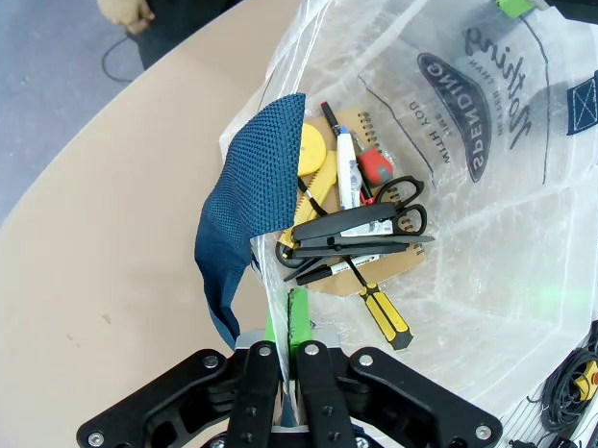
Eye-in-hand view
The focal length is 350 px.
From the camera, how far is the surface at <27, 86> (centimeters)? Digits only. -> 104
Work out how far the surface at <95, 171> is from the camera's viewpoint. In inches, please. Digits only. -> 14
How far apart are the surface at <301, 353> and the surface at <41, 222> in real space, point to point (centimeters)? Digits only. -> 39
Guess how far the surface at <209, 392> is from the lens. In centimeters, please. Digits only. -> 10
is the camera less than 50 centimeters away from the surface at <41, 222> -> yes
